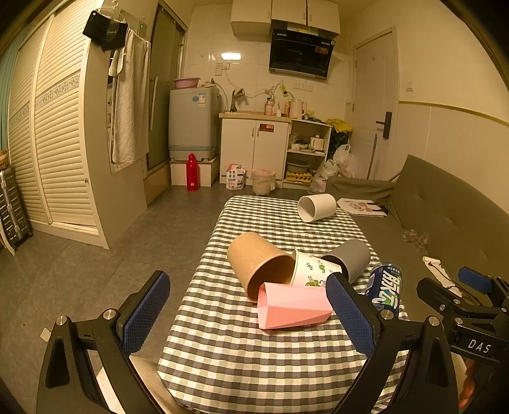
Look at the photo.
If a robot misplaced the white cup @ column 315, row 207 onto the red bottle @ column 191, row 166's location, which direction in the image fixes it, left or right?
Right
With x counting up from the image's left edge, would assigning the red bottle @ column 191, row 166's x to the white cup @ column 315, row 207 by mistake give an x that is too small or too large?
Too small
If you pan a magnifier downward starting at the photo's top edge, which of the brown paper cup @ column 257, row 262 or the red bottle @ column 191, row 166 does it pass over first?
The red bottle
